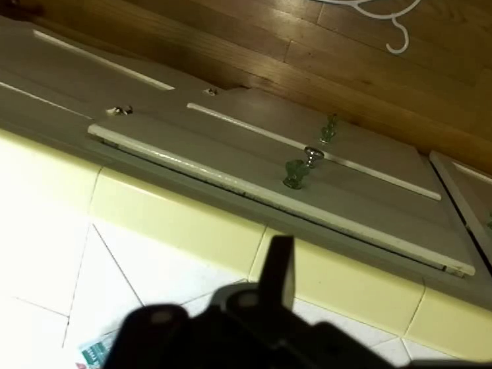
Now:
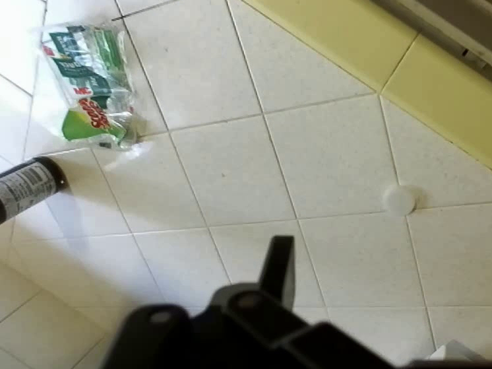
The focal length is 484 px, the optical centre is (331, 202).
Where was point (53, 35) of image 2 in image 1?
[85, 351]
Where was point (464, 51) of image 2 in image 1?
[443, 267]
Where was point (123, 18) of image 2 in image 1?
hidden
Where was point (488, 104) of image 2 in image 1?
out of view
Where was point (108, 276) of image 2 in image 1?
out of view
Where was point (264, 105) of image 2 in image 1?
hidden
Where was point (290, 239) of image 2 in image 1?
on the gripper
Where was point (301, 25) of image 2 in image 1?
[324, 298]
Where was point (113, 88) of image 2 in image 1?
out of view
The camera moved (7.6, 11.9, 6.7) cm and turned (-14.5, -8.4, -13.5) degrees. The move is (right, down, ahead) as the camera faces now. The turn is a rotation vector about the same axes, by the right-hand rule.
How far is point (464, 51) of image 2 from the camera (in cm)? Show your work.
Match in image 1: (443, 267)
Lens distortion: small
Without the rotation = (443, 267) rotated by (14.5, 8.4, 13.5) degrees = (515, 179)
Shift in y = 179 - 51 = 128 px
Pixels from centre = 179 - 202 = -23 px
Depth = (focal length × move down - pixels from centre × move ahead) / shift = (484 × 11.9 - (-23) × 6.7) / 128 = (5759.6 - (-154.1)) / 128 = 5913.7 / 128 = 46.2 cm
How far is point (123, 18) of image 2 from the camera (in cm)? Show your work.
Match in image 1: hidden, so can't triangulate
Depth by eye ≈ 43.5 cm
